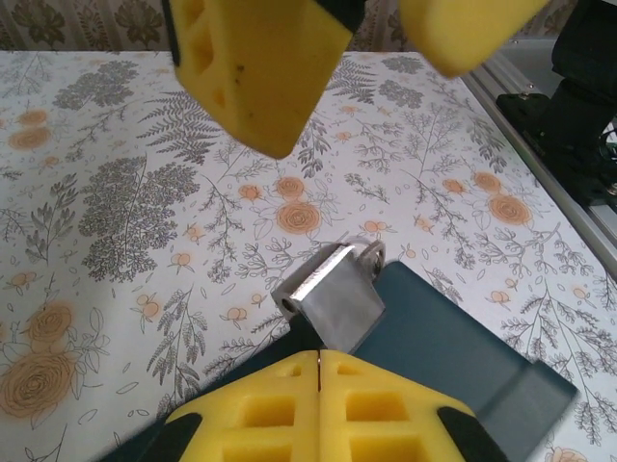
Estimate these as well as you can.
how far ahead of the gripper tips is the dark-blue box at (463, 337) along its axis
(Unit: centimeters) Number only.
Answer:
3
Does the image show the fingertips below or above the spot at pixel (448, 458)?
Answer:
above
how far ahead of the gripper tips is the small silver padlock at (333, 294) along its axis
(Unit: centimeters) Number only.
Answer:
2
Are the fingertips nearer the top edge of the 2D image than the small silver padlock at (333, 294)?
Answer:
no
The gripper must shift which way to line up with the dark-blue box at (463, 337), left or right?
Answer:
right
